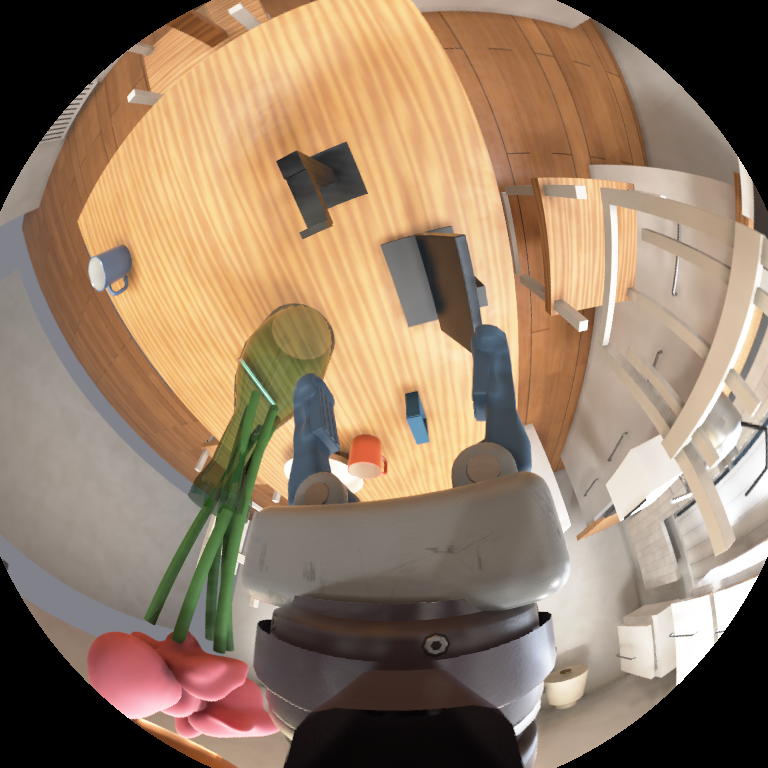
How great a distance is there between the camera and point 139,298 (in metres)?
0.408

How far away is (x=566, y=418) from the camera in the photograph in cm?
178.5

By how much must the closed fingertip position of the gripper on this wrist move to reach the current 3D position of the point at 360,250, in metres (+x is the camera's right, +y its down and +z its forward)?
(-0.046, -0.216, 0.262)

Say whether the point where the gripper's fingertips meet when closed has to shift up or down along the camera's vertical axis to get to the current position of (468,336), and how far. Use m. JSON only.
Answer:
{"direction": "up", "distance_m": 0.057}

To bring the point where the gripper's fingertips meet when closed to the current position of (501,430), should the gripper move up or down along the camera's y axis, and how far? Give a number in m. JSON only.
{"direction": "down", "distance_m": 0.022}

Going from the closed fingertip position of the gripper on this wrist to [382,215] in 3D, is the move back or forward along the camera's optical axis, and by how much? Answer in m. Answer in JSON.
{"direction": "forward", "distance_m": 0.223}

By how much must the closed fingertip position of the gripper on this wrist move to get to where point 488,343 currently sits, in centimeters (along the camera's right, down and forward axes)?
(3.6, -0.8, -2.7)

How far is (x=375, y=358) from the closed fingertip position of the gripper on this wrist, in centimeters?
40.8

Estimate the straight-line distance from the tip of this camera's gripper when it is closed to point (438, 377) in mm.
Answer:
447

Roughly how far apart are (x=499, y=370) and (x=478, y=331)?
0.070 feet

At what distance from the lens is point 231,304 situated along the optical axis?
0.443 m

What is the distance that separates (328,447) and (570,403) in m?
2.200

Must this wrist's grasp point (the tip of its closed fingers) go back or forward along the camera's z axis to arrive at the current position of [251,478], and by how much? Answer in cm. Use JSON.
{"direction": "forward", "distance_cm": 11.1}

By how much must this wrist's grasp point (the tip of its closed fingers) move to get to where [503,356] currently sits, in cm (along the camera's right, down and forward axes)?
(4.0, -0.2, -3.1)

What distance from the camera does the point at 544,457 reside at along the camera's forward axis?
1.560 metres

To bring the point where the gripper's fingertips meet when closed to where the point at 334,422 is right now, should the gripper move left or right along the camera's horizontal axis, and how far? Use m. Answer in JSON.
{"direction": "left", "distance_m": 0.029}

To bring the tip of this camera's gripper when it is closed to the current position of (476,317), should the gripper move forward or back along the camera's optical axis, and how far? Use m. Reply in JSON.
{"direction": "forward", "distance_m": 0.179}

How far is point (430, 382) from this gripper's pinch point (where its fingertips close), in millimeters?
453

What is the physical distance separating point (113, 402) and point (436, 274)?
12.666 feet

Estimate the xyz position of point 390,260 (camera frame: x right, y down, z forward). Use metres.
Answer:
(0.011, -0.202, 0.381)
